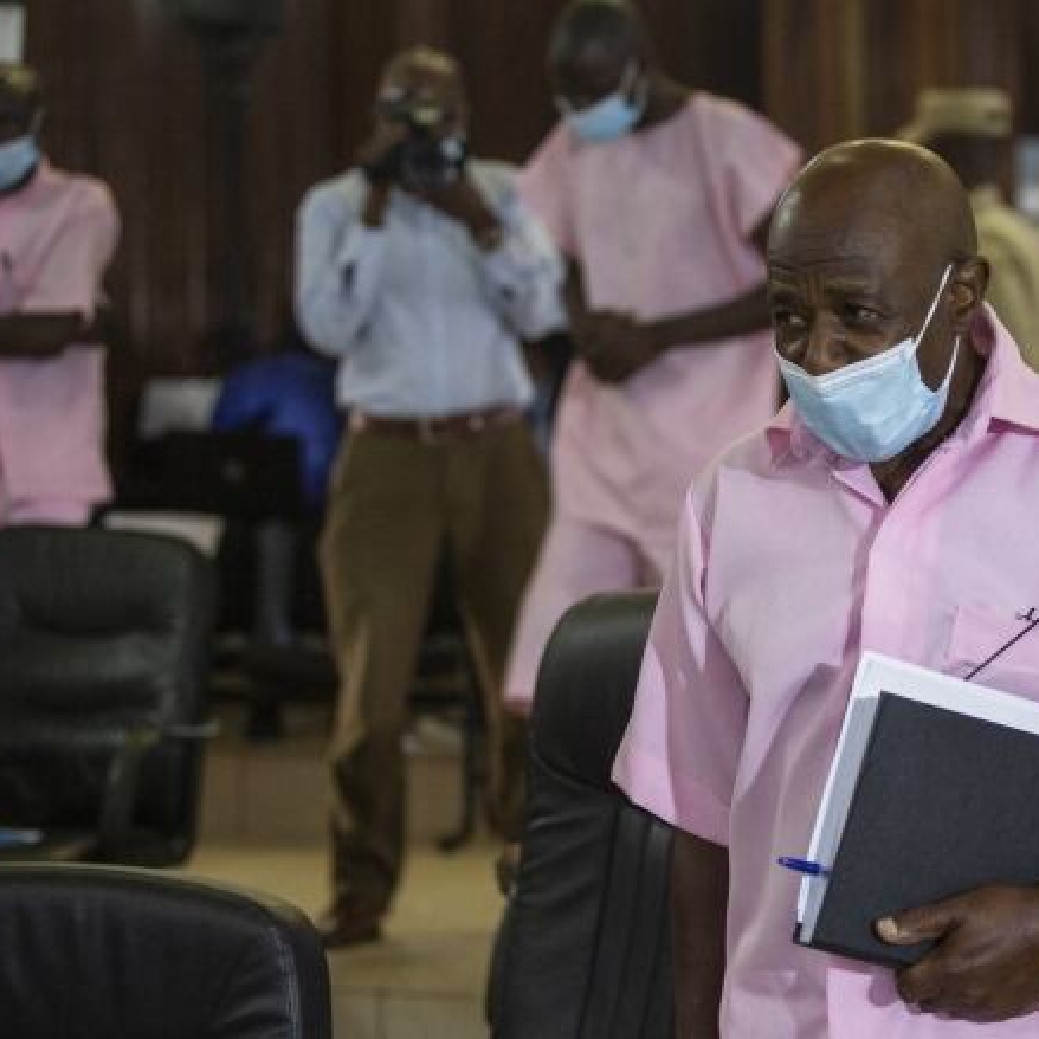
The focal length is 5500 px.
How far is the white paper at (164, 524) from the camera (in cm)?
1196.9
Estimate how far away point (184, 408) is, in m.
14.406
